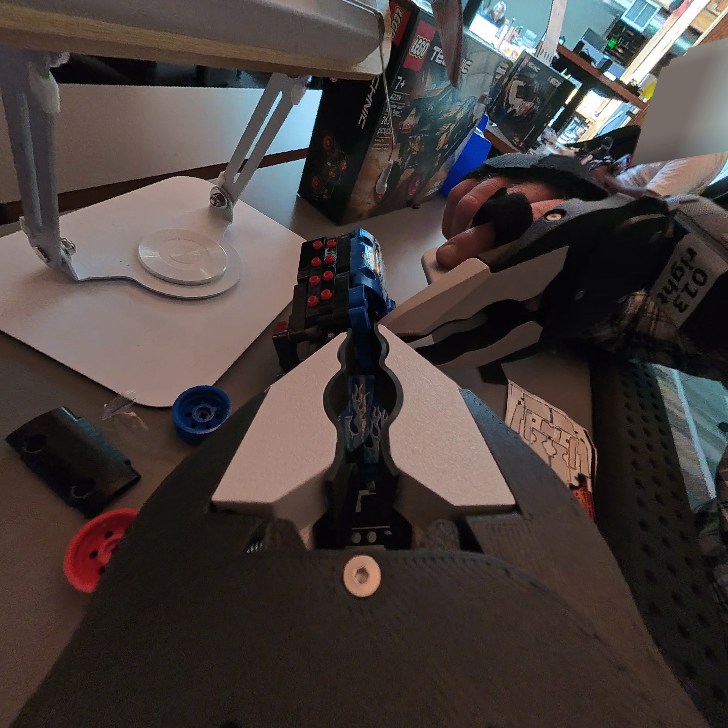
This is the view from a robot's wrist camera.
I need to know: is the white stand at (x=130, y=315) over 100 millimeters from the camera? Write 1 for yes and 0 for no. 1
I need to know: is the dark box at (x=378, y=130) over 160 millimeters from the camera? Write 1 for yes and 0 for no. 1
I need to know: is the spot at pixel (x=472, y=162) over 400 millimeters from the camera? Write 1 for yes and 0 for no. 1
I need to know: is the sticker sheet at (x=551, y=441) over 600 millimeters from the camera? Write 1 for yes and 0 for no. 0
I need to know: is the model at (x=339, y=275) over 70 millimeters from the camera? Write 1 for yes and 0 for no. 1
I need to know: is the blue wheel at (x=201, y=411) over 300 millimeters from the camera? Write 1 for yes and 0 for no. 0
